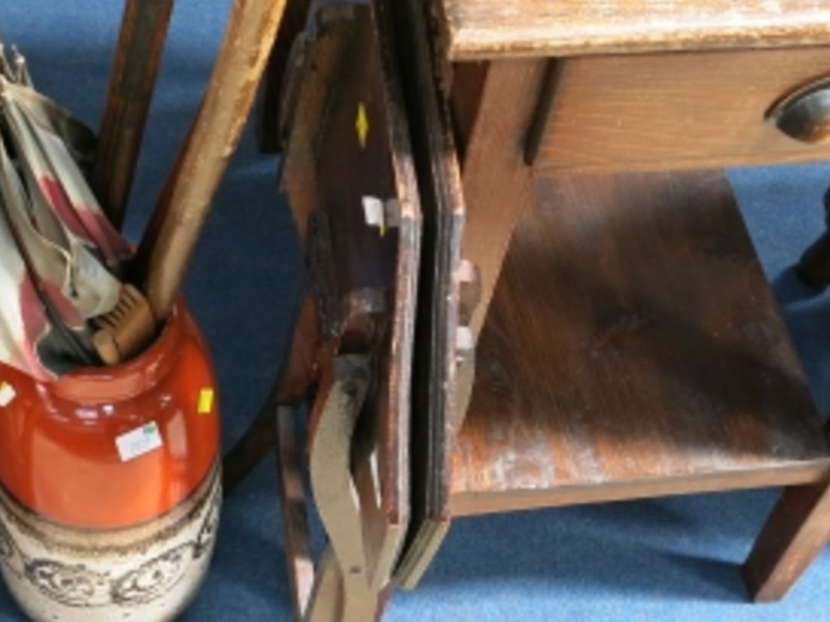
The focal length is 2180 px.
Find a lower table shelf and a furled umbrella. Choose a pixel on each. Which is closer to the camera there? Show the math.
Lower table shelf: at (633, 353), depth ≈ 190.6 cm
Furled umbrella: at (2, 119), depth ≈ 164.5 cm
Depths: 164.5 < 190.6
Closer to the camera: furled umbrella
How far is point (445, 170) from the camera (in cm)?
145.7
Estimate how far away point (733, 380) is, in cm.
189.3
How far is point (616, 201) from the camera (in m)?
2.012
